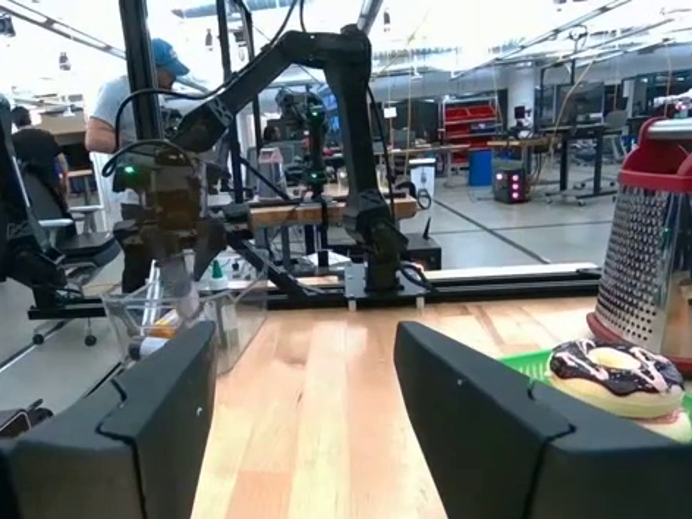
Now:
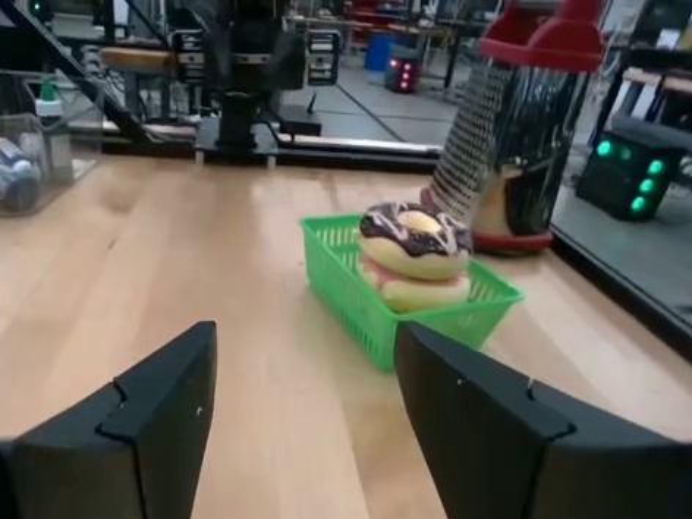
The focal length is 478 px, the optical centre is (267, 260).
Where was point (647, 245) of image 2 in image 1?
out of view
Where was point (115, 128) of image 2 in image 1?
[274, 287]
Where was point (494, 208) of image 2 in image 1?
[684, 330]
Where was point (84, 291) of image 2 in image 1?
[290, 443]
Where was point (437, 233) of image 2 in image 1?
[639, 370]
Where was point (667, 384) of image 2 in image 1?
out of view
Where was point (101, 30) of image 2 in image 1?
[231, 196]
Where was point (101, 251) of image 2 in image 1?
[293, 404]
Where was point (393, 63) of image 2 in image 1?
[499, 177]
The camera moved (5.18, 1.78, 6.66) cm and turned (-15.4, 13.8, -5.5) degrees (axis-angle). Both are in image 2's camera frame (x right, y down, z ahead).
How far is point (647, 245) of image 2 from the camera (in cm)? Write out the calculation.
In image 1: out of view, so can't triangulate
Depth by eye ≈ 267.6 cm
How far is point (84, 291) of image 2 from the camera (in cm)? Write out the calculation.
In image 1: (290, 443)
Lens distortion: small
Without the rotation = (290, 443) rotated by (15.4, -13.8, 5.5) degrees = (164, 304)
Disparity in x = 164 − 84 = 80 px
Pixels from centre = 164 − 267 = -103 px
Depth = (focal length × move right − pixels from centre × move ahead) / disparity = (478 × 5.18 − (-103) × 6.66) / 80 = (2476.04 − (-685.98)) / 80 = 3162.02 / 80 = 39.5 cm
